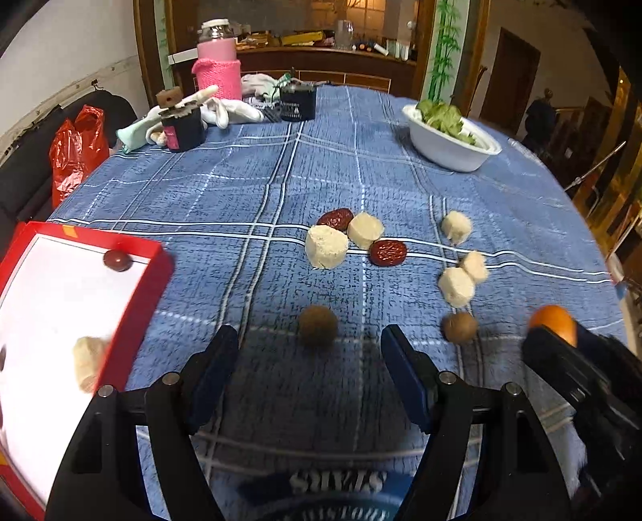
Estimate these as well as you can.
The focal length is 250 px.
which is deeper the brown fruit seen at (318,331) or the date seen at (117,259)
Tell me briefly.
Farther: the date
For this image, determine the depth of point (403,289). Roughly is fine. Tell me briefly.
Around 0.16m.
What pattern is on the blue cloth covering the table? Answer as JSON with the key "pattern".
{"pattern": "white stitched-looking lines"}
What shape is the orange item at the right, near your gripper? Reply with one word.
Round
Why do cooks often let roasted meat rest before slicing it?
Resting helps the meat keep more of its juices when it is cut.
Would you say the red tray seen at (141,289) sits under 0.062m away from the camera? Answer yes or no.
no
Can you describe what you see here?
I see a table covered with a blue cloth, holding scattered brown and reddish fruits and pale chunks, a bowl of greens and a red-rimmed white tray, with black gripper fingers in the foreground.
Could you estimate how much farther point (328,111) is from the camera than point (367,396)? Roughly is fine. Answer in a sentence.
It's 0.24m farther away.
